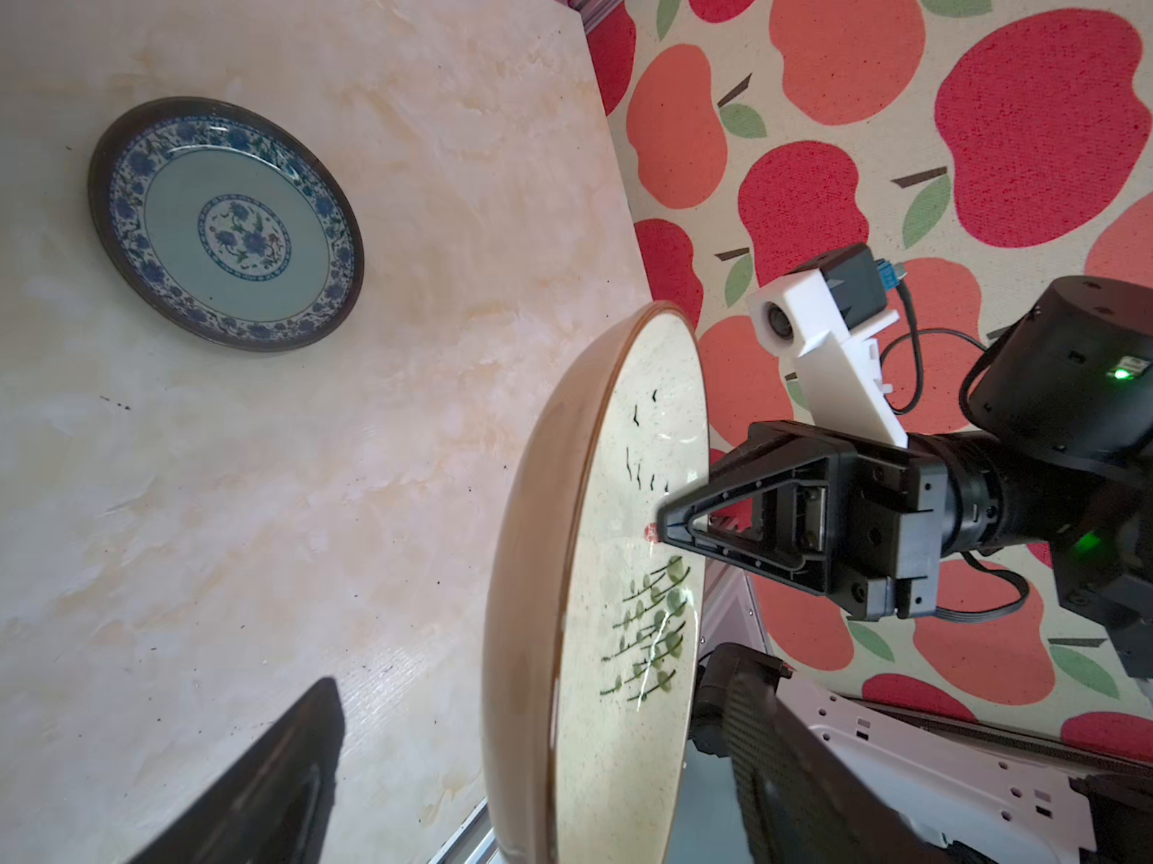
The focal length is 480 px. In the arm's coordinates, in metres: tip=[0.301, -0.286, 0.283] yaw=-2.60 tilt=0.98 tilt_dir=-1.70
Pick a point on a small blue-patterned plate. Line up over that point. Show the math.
Small blue-patterned plate: at (226, 224)
Going straight down, the gripper lands at: (533, 702)
Offset right in the image ~ -0.028 m
Offset up in the image ~ 0.220 m
Image right, in the arm's axes = (cos(yaw), sin(yaw)) = (cos(-2.60), sin(-2.60)) = (-0.857, -0.516)
Image up, in the arm's axes = (-sin(yaw), cos(yaw)) = (0.516, -0.857)
Move = offset right * image right + offset up * image up = -0.028 * (-0.857, -0.516) + 0.220 * (0.516, -0.857) = (0.138, -0.174) m
New position = tip + move = (0.301, -0.286) + (0.138, -0.174) = (0.439, -0.460) m
Length of the move = sqrt(0.138**2 + (-0.174)**2) = 0.222 m
Lined up already (within 0.02 m)? 0.222 >= 0.02, so no
